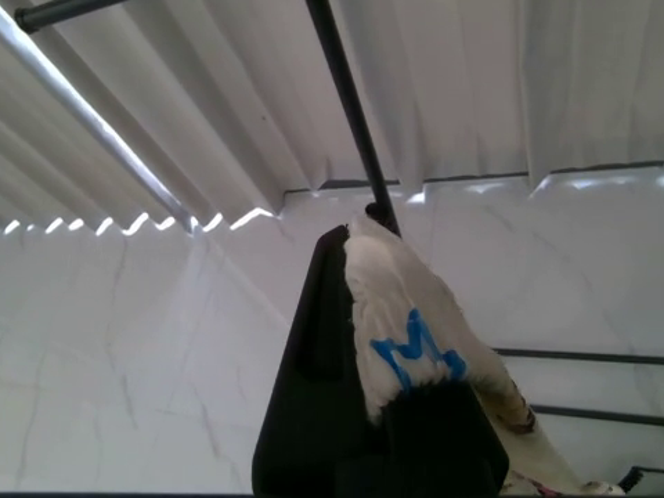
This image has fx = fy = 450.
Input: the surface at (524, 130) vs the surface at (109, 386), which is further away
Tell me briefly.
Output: I think the surface at (109, 386).
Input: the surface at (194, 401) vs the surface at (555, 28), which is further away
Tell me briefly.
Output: I think the surface at (194, 401).
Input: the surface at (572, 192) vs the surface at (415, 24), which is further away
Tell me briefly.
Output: I think the surface at (572, 192).
